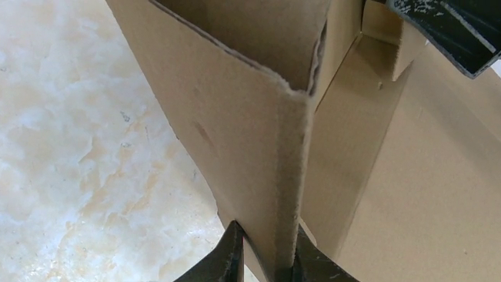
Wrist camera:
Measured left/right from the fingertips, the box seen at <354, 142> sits 66mm right.
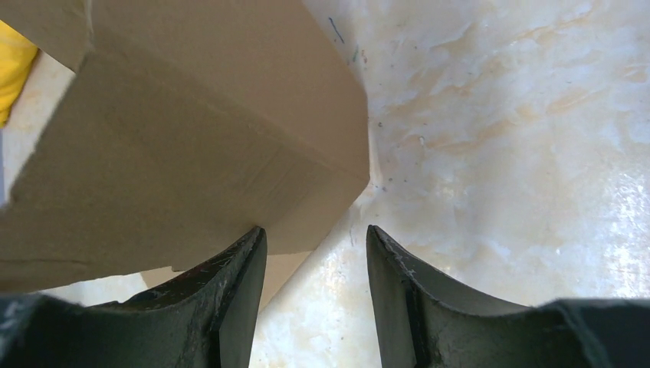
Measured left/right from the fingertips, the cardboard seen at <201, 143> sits 36mm left.
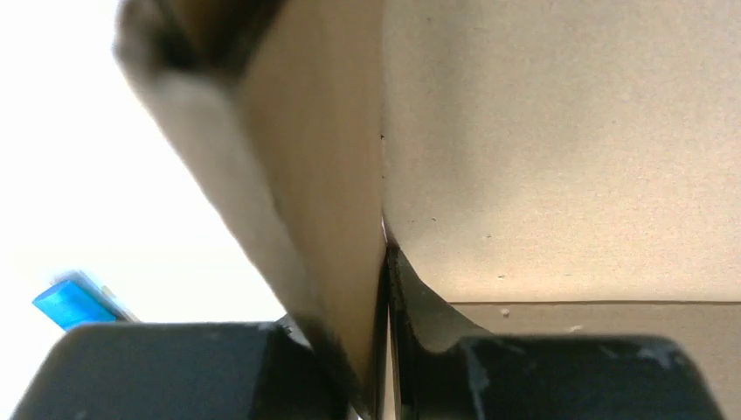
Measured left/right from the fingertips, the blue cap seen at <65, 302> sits 164mm left.
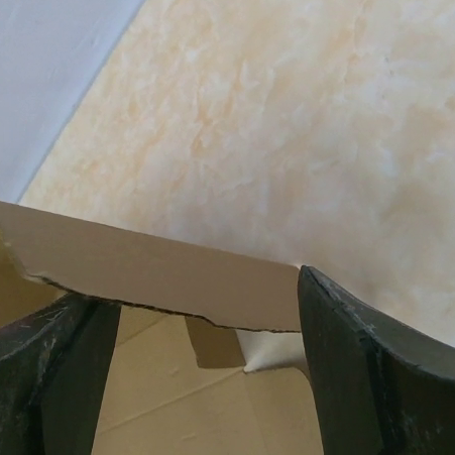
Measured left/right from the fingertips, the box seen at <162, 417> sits 39mm left.
